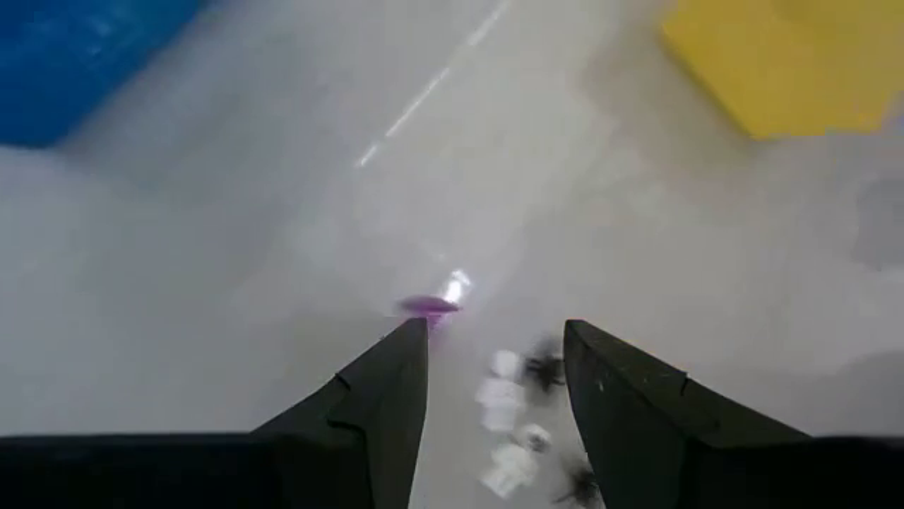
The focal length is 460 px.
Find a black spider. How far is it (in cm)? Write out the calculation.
Position in the image: (544, 365)
Edges: (537, 350), (552, 392)
Size in the image = sqrt((552 - 537)**2 + (392 - 350)**2) = 45 px
Actual size ~ 2.1 cm
Distance = focal length * actual size / size in the image = 460 * 2.1 / 45 = 21.5 cm
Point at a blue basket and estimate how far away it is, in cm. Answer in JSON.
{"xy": [76, 43], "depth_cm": 13.4}
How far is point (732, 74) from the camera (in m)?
0.239
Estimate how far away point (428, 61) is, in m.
0.210
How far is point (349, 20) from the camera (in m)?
0.201
